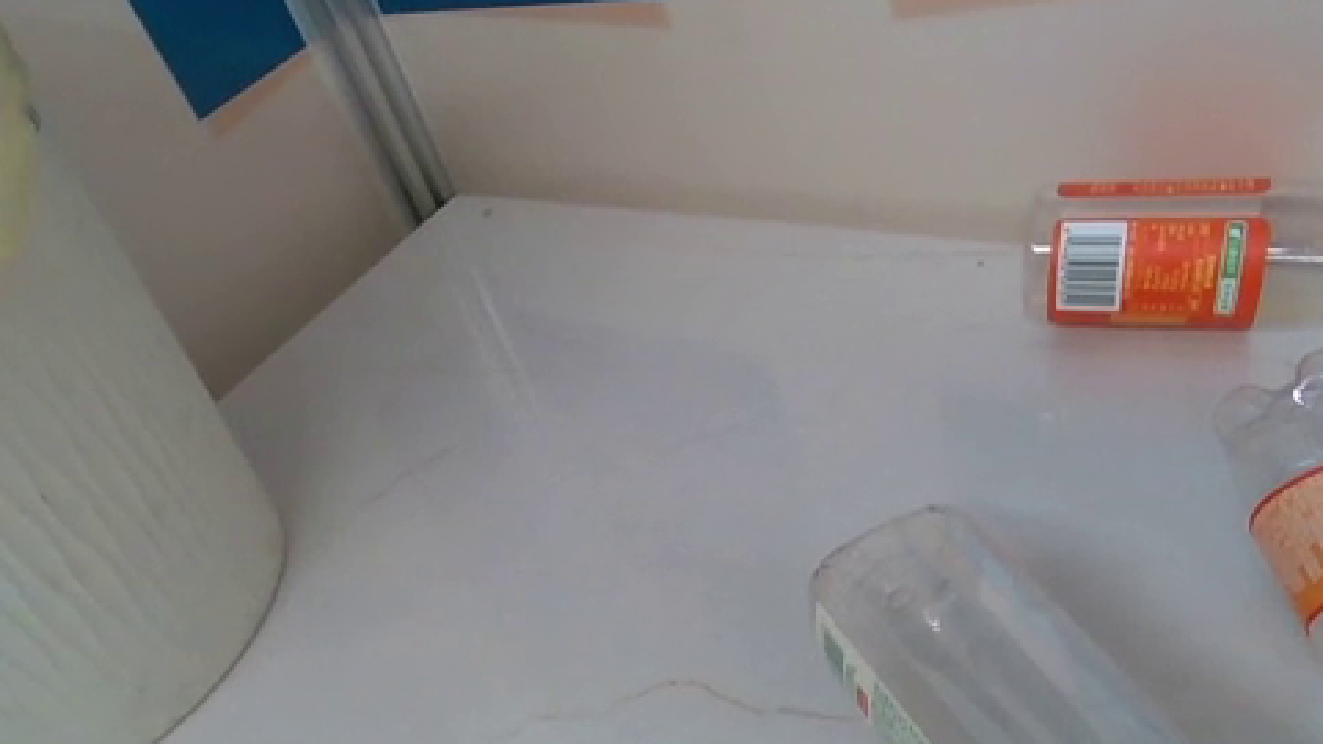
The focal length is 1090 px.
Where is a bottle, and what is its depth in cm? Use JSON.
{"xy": [1222, 252], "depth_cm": 40.8}
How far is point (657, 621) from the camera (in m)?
0.435
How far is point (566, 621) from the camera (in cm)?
45.1
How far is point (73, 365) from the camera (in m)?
0.407
